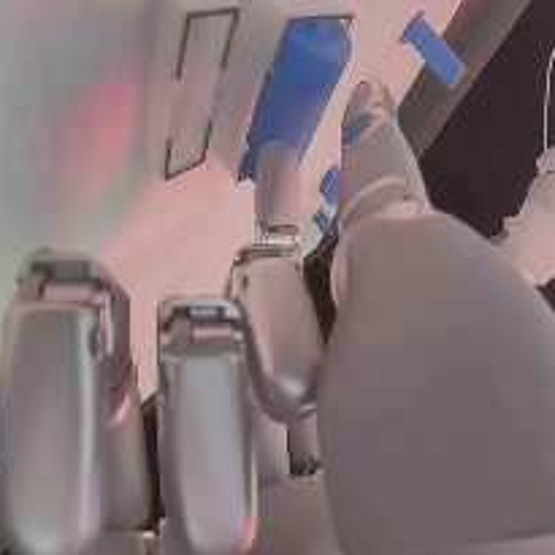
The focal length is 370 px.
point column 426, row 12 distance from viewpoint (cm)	20.6
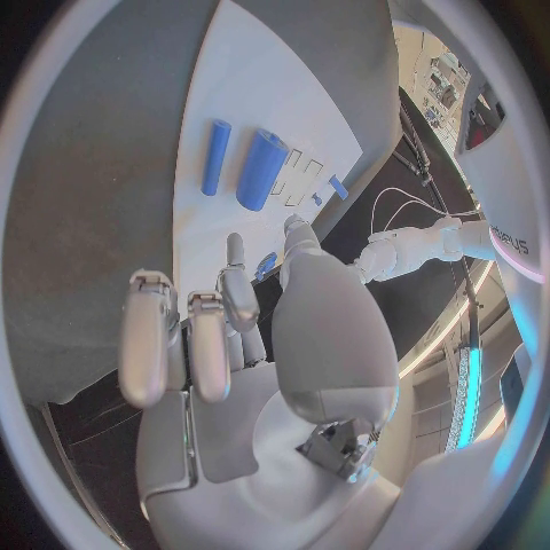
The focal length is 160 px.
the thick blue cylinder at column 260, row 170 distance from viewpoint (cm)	12.5
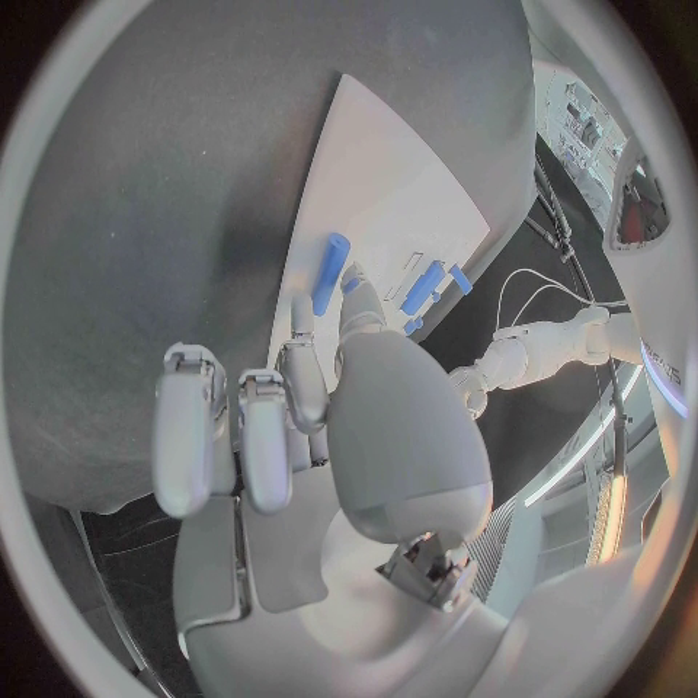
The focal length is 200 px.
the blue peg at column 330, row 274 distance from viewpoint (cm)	11.6
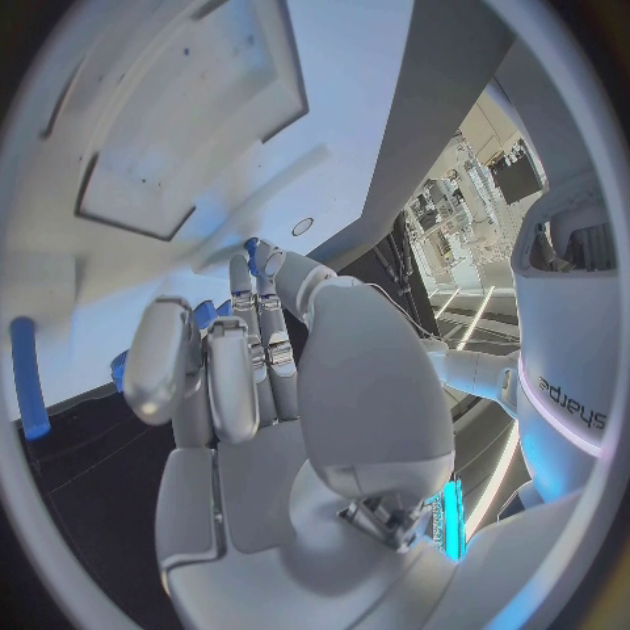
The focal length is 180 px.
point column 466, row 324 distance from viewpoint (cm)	306.0
